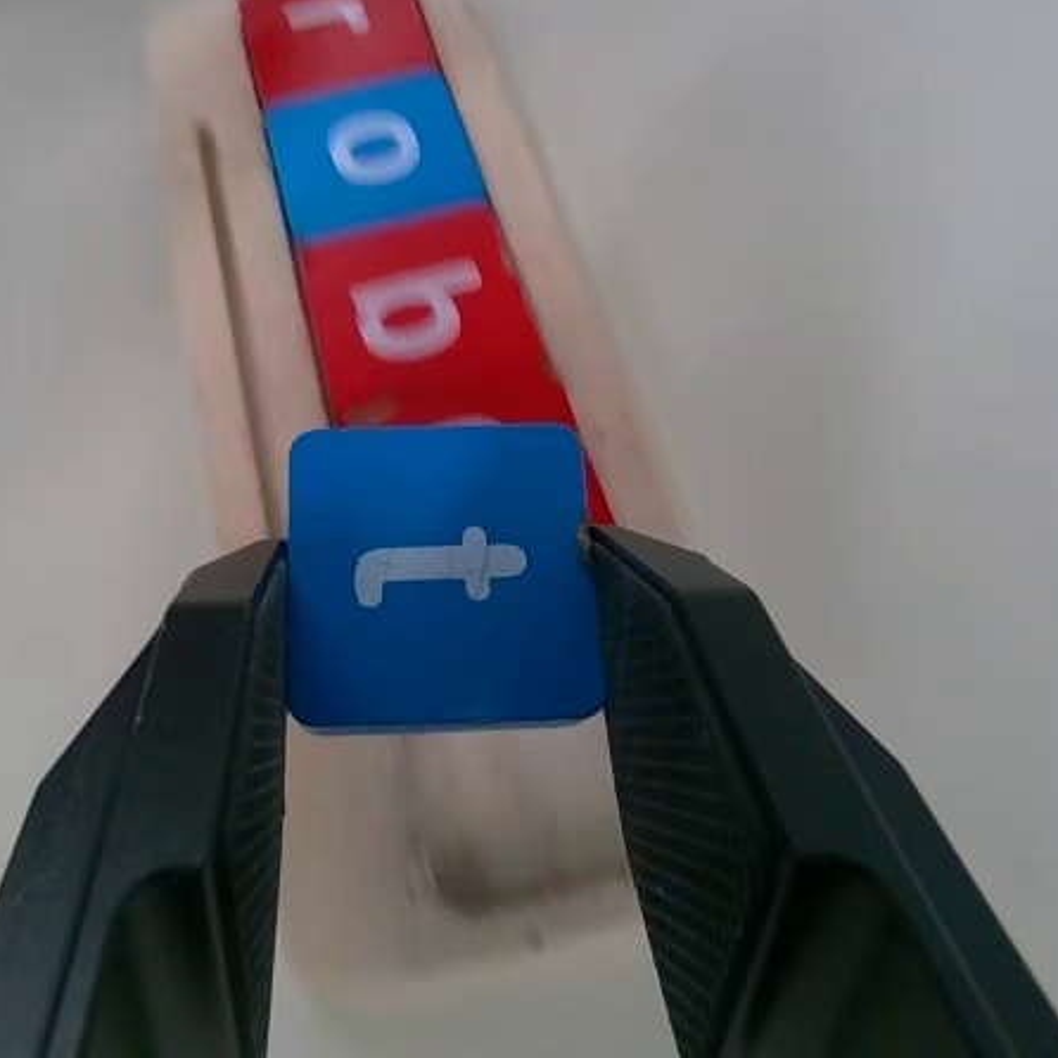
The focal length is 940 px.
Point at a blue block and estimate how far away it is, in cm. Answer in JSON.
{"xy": [440, 582], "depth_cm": 9.6}
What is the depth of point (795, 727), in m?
0.064
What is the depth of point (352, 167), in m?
0.147
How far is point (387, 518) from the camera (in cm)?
9.9
